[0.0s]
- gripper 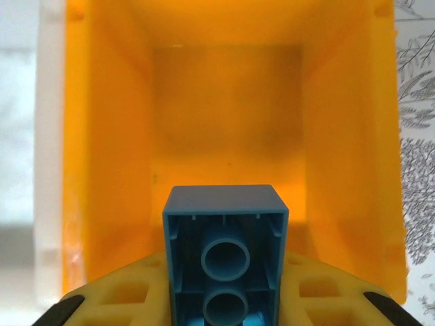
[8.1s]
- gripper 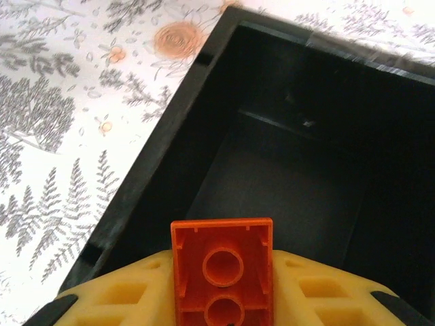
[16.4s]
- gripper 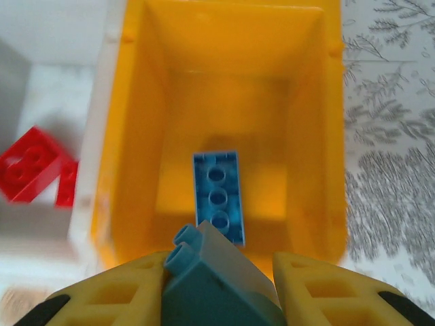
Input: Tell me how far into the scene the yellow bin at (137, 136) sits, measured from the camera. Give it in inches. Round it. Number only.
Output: 6
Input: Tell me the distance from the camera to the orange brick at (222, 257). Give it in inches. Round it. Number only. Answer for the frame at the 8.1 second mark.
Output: 3
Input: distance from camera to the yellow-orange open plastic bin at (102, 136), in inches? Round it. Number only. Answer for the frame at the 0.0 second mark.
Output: 4
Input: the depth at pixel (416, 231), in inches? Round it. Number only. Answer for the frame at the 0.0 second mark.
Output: 7
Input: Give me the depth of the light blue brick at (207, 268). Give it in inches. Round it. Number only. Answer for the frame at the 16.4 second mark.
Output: 3
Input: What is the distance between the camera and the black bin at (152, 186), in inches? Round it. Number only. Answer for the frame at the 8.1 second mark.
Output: 4
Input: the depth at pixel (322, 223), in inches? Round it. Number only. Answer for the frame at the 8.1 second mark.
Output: 6
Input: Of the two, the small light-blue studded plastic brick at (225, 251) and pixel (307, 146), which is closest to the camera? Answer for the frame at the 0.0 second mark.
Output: small light-blue studded plastic brick at (225, 251)
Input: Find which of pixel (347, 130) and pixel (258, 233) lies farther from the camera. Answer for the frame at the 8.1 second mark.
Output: pixel (347, 130)
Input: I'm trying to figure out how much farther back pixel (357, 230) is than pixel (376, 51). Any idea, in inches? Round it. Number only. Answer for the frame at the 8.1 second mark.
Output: 2
